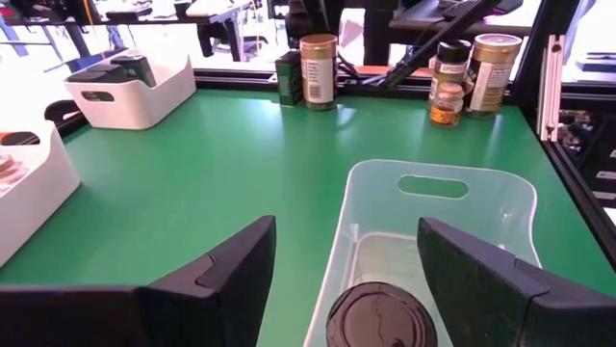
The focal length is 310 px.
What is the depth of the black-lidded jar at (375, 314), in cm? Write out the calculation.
Real span ≈ 4.1 cm
Opposite edges: (328, 314), (429, 314)
Span in the image = 429 - 328 = 101 px
Depth = focal length * real span / span in the image = 310 * 4.1 / 101 = 12.6 cm
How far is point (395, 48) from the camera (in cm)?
86.2
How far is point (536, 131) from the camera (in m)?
0.44
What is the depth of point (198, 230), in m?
0.33
